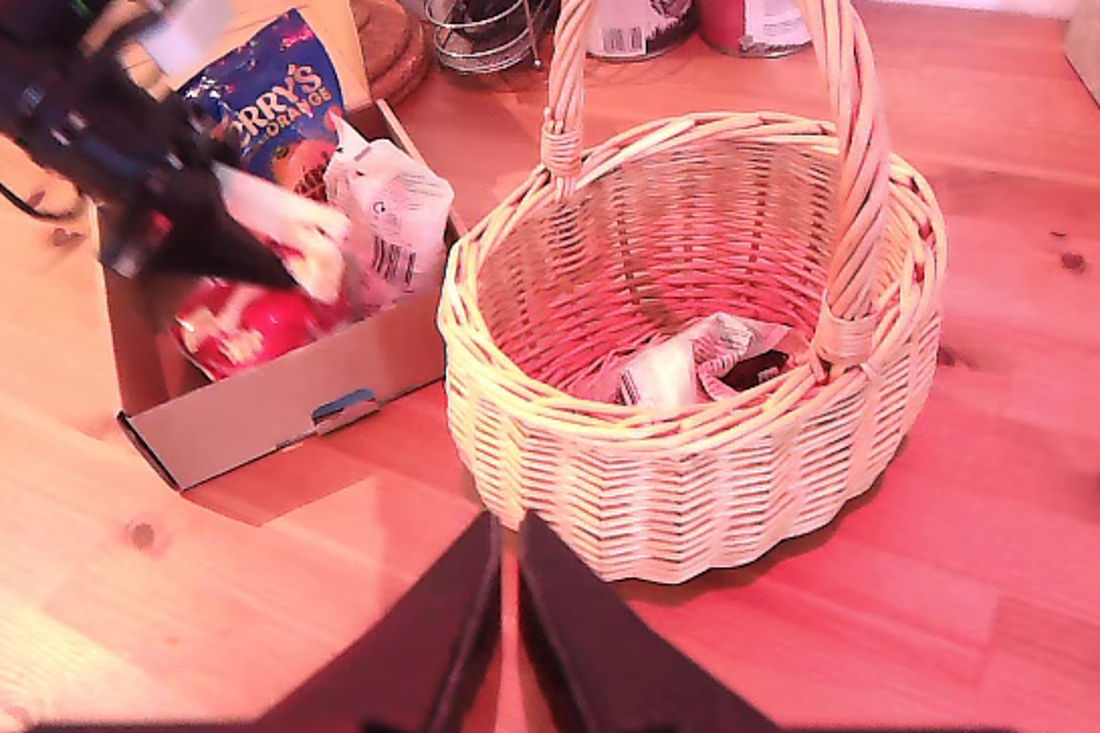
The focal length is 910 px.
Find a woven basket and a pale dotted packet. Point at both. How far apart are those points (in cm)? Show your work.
Woven basket: pixel (683, 487), depth: about 34.0 cm
Pale dotted packet: pixel (295, 227), depth: about 45.7 cm
Gap across the image: about 20.4 cm
Depth gap = 45.7 - 34.0 = 11.7 cm
Total distance = sqrt(gap across the image^2 + depth gap^2) = sqrt(20.4^2 + 11.7^2) = 23.5 cm
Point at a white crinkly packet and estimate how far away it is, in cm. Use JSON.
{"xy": [396, 213], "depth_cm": 49.1}
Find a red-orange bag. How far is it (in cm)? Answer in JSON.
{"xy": [249, 324], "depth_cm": 49.7}
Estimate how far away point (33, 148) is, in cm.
40.3
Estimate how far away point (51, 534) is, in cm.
49.6
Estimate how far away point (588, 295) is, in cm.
47.0
